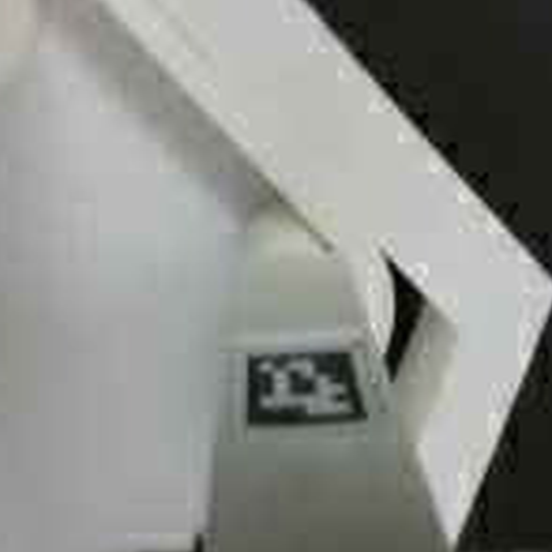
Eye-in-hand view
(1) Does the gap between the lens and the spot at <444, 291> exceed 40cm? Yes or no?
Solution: No.
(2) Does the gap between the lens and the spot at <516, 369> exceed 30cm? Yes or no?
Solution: No.
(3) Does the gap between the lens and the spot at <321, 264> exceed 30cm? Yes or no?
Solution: No.
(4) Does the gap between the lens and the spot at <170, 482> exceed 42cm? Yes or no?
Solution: No.
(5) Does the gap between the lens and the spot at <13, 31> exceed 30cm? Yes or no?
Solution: No.
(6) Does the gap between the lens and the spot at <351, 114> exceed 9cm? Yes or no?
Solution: Yes.
